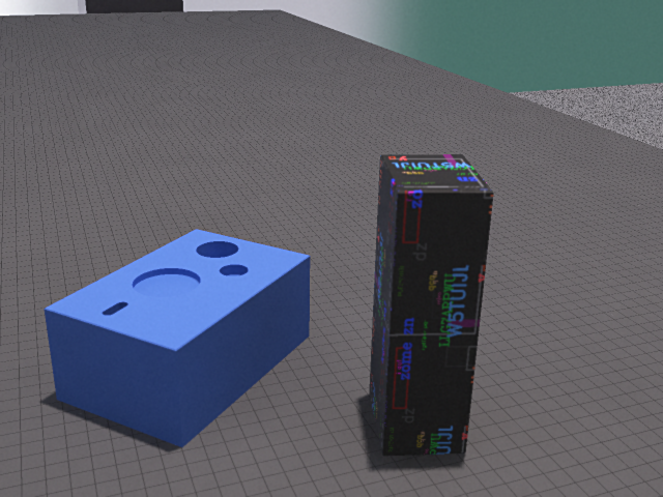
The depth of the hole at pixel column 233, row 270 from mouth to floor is 0.6 centimeters.
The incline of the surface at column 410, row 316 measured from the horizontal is 90°.
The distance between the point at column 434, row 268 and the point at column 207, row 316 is 11.5 centimeters.
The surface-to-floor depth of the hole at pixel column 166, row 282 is 0.4 centimeters.
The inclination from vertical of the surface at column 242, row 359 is 0°.
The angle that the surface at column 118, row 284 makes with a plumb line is 90°.
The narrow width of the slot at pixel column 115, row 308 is 0.6 centimeters.
